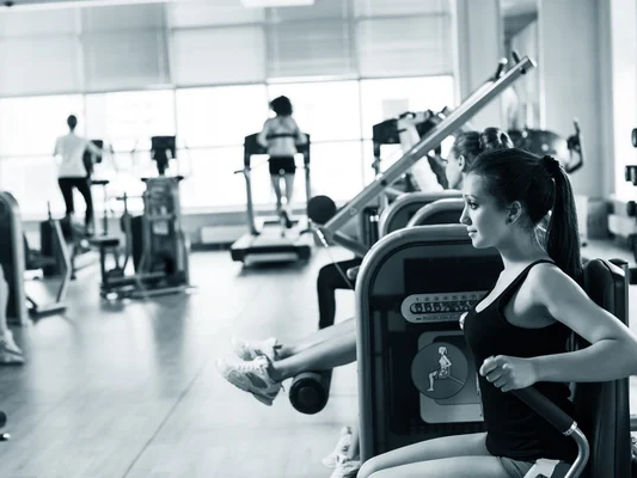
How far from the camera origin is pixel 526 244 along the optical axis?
5.86 ft

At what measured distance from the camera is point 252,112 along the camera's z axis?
12493 mm

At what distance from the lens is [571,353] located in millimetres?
1618

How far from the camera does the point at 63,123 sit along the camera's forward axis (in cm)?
1274

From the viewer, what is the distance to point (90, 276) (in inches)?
378

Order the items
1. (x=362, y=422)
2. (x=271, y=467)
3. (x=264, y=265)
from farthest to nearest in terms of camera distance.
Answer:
(x=264, y=265) → (x=271, y=467) → (x=362, y=422)

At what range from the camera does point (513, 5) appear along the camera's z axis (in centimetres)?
1340

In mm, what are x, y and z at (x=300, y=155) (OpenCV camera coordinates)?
(-223, -1033, 12367)

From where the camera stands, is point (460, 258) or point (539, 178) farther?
point (460, 258)

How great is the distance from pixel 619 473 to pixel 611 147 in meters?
9.07

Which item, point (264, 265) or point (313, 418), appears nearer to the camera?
point (313, 418)

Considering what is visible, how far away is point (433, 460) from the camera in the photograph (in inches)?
74.4

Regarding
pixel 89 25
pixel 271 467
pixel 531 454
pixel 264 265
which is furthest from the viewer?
pixel 89 25

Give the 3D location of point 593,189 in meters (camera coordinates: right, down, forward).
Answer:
(3.01, -0.54, 10.88)

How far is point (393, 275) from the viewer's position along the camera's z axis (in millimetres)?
2635

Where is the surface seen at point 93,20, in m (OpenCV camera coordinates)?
(-2.79, -2.71, 12.36)

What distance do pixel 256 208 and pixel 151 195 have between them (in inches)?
171

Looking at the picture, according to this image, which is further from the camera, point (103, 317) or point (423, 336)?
point (103, 317)

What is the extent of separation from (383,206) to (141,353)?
1.64 metres

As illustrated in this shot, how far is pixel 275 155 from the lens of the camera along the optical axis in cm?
1017

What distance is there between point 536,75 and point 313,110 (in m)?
3.94

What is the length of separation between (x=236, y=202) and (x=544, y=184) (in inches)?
431

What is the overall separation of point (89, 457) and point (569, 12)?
345 inches
